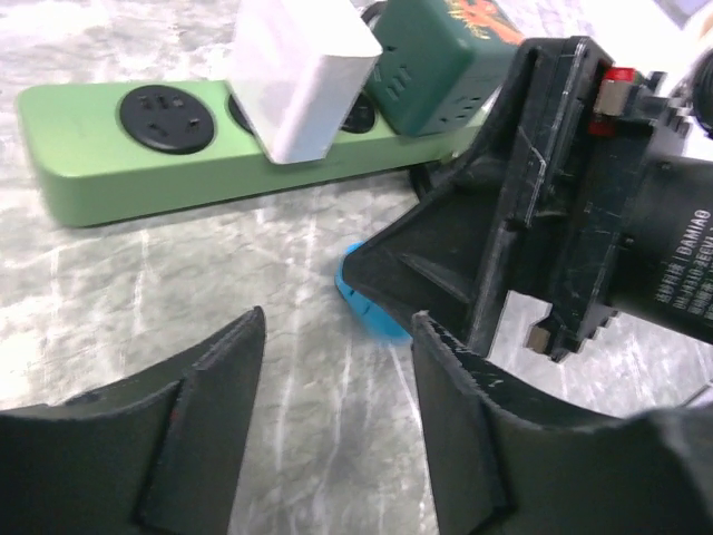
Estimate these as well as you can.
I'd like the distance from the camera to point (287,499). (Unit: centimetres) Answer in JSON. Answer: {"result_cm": 18.3}
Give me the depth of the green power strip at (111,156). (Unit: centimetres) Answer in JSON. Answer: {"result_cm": 15.6}
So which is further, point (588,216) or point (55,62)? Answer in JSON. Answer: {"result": "point (55,62)"}
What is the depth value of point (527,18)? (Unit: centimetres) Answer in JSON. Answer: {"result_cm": 49.5}
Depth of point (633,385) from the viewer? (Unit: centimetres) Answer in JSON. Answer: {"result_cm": 35.4}
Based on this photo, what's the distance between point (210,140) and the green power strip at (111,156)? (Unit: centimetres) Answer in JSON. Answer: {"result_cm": 3.7}
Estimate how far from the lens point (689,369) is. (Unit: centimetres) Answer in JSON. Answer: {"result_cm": 41.6}
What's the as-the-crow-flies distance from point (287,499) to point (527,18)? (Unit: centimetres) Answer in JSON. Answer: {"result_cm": 54.5}
